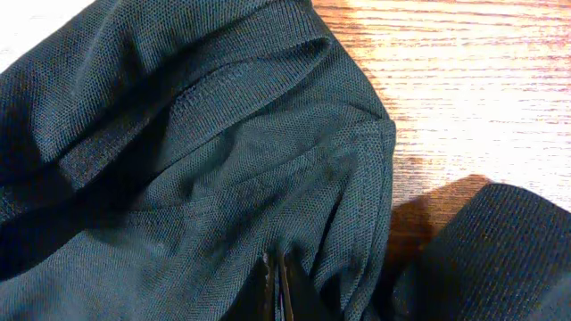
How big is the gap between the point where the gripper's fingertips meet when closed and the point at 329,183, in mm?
33

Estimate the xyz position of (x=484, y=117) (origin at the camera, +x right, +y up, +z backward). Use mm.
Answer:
(76, 16, -108)

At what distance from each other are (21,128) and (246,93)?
0.245ft

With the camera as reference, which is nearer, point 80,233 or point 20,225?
point 20,225

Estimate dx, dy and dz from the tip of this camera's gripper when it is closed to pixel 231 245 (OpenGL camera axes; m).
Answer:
(-0.020, 0.002, -0.017)

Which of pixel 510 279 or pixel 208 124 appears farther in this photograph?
pixel 208 124

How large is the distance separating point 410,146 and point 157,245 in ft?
0.354

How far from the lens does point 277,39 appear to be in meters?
0.100

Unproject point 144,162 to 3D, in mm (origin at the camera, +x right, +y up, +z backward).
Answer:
(-55, -1, -115)

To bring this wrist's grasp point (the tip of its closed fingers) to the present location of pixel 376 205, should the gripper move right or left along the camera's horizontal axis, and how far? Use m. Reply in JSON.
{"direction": "right", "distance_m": 0.032}

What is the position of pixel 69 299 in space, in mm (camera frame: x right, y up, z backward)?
(-98, -64, -132)

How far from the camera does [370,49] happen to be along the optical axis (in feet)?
0.363

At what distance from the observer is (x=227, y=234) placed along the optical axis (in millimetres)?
112

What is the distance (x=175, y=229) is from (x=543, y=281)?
120 millimetres

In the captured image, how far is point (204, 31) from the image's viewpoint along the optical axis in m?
0.099

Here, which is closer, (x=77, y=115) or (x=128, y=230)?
(x=77, y=115)

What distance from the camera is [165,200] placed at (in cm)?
11.4

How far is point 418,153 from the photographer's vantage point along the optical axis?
113 millimetres

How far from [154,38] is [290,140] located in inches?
2.29

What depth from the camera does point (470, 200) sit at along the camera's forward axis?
0.341 feet

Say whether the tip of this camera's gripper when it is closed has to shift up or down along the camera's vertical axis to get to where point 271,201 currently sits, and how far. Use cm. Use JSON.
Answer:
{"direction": "up", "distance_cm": 1.9}

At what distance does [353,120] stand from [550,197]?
0.265 ft

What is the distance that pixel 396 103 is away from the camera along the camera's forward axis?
0.112 metres

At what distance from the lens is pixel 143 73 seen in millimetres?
100
